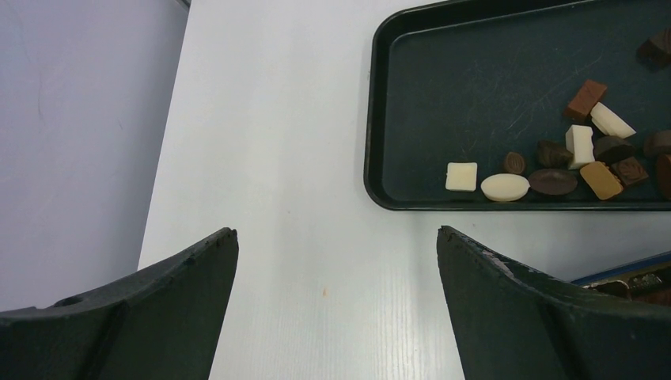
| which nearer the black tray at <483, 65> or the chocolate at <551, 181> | the chocolate |
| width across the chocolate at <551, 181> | 1 inch |
